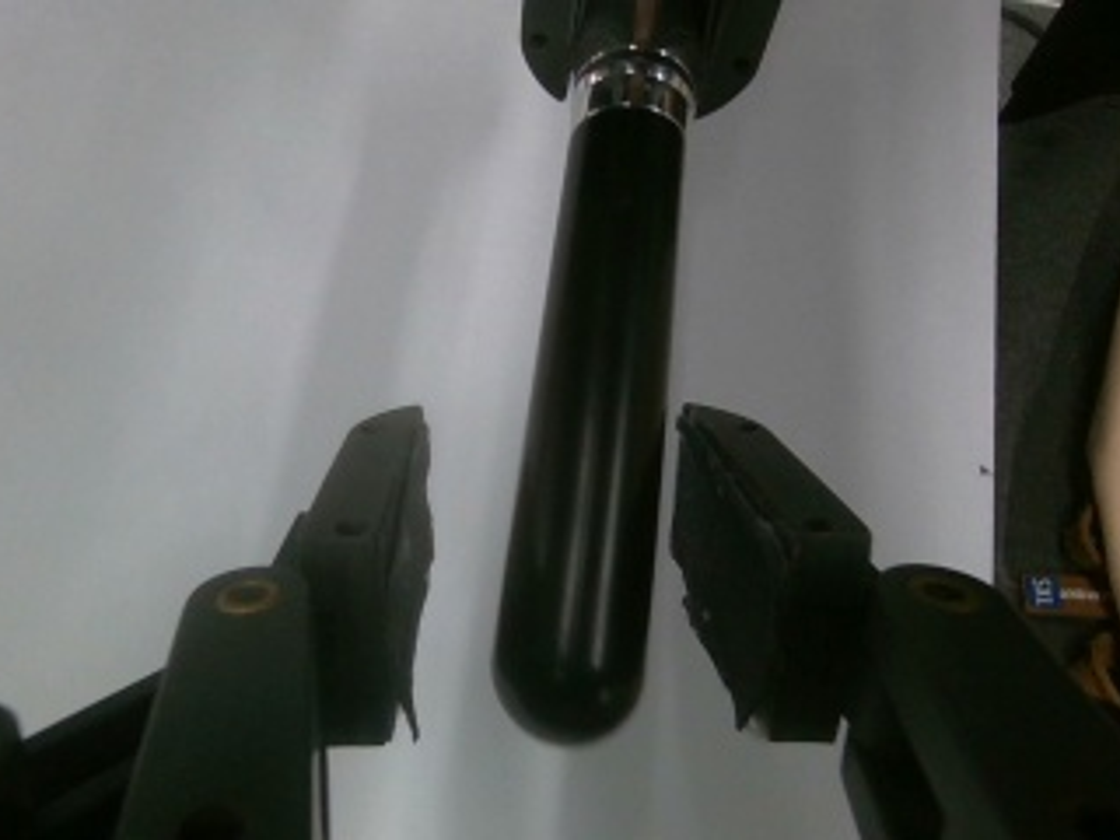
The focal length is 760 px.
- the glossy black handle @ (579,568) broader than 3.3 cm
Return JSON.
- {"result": false}
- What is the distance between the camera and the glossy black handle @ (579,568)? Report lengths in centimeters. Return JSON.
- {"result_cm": 8}
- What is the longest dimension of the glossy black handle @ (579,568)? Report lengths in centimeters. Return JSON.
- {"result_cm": 8}
